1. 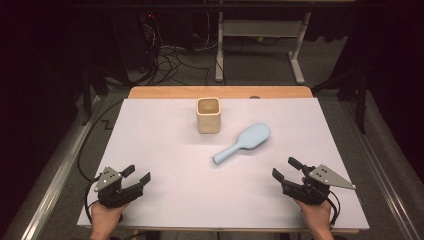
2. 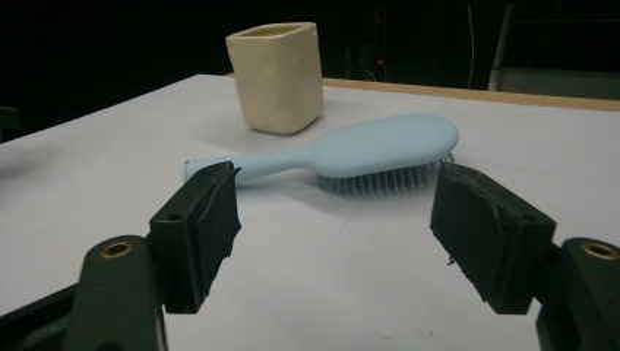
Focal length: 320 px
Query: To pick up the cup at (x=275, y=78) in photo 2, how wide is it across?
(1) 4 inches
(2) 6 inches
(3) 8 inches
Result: (1) 4 inches
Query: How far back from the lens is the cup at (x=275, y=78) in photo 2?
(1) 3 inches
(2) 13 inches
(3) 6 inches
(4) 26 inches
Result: (2) 13 inches
